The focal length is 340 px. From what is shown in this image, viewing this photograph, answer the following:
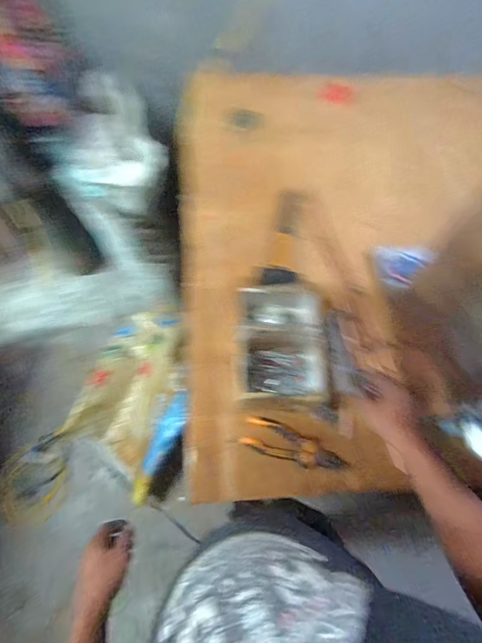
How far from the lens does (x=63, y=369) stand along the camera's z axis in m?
1.489

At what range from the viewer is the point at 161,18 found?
934 millimetres

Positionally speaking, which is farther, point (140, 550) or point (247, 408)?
point (140, 550)

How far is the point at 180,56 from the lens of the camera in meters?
0.992

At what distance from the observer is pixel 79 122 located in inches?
40.88

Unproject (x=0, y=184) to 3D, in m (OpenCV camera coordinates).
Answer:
(-0.786, -0.448, 1.110)

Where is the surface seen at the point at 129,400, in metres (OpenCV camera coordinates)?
(-0.452, 0.322, 1.384)

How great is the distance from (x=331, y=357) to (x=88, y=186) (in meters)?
0.970

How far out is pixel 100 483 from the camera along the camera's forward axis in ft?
4.236

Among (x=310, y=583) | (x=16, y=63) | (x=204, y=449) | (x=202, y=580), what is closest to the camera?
(x=310, y=583)

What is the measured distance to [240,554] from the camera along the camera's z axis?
0.346m

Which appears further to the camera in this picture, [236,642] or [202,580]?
[202,580]

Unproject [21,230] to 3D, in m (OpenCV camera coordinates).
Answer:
(-0.825, -0.342, 1.275)

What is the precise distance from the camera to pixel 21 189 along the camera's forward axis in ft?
3.765

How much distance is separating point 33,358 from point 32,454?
1.278 ft

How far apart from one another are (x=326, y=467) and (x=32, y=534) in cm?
118.4

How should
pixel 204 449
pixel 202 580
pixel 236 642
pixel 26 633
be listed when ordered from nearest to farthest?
pixel 236 642 → pixel 202 580 → pixel 204 449 → pixel 26 633

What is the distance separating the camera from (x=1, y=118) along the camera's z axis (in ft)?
3.171

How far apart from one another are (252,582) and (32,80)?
1229 millimetres

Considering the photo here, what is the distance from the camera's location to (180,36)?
0.961 meters

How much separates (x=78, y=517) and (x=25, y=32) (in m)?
1.511

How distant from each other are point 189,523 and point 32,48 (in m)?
1.509

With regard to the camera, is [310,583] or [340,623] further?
[310,583]
